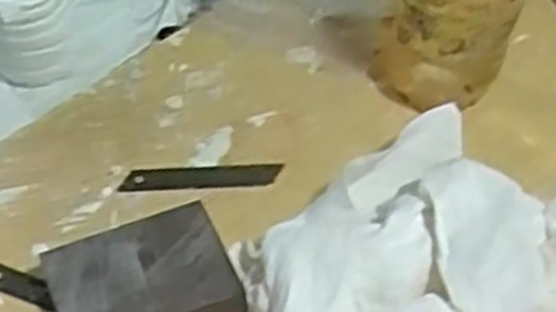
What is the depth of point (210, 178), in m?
0.560
